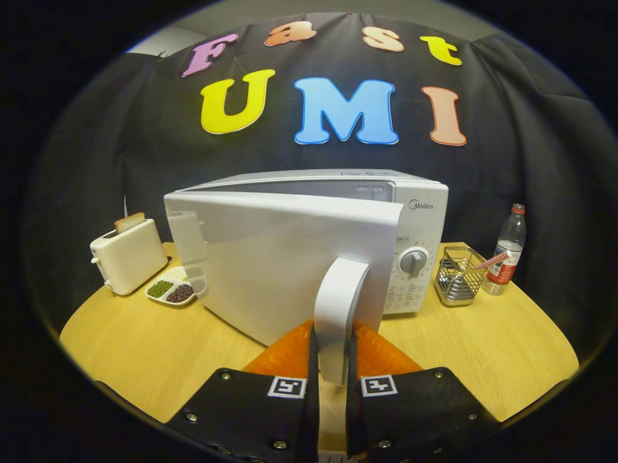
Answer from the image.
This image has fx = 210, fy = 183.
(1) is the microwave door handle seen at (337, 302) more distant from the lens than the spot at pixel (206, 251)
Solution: no
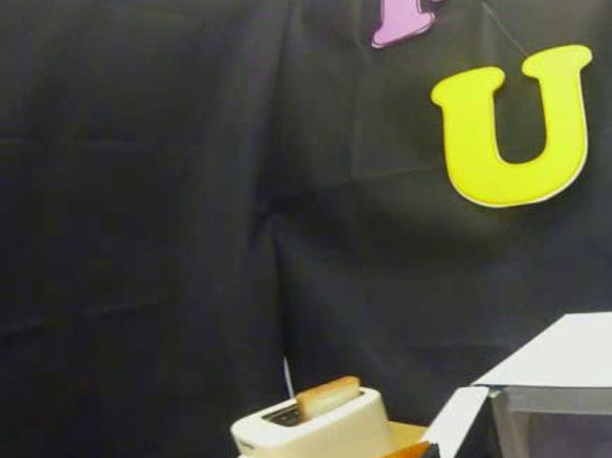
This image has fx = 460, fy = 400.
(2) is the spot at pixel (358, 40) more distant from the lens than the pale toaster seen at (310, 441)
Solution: yes
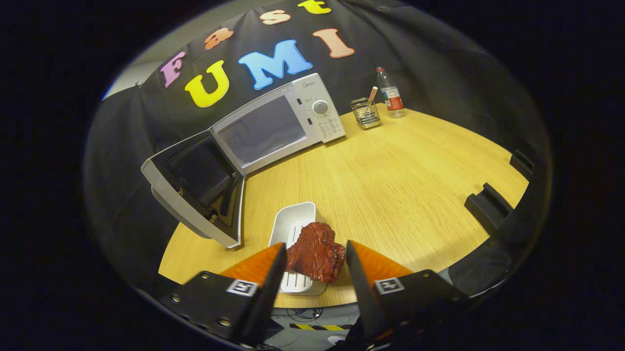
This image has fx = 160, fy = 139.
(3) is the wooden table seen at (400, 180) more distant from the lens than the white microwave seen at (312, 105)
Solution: no
